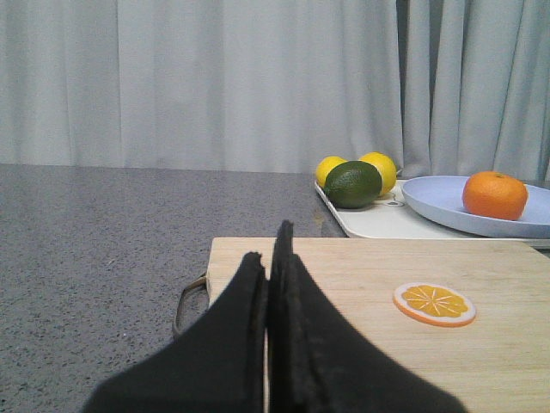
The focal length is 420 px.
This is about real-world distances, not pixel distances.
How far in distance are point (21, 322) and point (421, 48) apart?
719 mm

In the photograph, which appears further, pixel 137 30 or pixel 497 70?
pixel 497 70

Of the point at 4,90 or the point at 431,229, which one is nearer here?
the point at 431,229

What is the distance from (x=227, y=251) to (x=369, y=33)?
52.2 centimetres

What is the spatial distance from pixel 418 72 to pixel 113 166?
581mm

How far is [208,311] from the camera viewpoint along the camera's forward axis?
8.6 cm

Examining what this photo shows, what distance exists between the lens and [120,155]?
2.510 ft

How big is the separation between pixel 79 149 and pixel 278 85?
372 millimetres

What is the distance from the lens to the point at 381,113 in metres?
0.782

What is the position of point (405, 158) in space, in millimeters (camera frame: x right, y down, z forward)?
(251, -55, 819)

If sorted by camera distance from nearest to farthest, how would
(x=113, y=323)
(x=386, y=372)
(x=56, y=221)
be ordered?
(x=386, y=372), (x=113, y=323), (x=56, y=221)

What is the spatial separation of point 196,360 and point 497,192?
53.4 cm

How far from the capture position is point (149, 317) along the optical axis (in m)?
0.312

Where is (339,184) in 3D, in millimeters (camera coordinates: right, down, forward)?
(86, -4, 564)

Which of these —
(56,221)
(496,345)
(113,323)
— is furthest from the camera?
(56,221)

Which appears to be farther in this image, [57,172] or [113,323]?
[57,172]

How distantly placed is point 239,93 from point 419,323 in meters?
0.556

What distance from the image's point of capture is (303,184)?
0.720m

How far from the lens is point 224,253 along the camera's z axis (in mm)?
392

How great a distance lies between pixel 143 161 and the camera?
77.3 cm

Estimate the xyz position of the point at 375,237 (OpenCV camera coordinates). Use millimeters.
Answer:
(115, 58, 484)

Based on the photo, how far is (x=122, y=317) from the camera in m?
0.310

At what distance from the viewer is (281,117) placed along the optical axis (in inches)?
30.55
